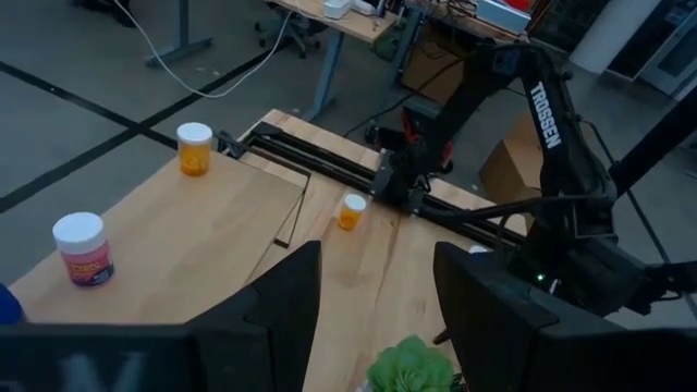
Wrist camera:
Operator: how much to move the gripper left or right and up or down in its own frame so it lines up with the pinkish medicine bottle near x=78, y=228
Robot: 26.1 cm to the left; 7.9 cm down
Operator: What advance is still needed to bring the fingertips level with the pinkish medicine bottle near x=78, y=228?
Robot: 19.5 cm
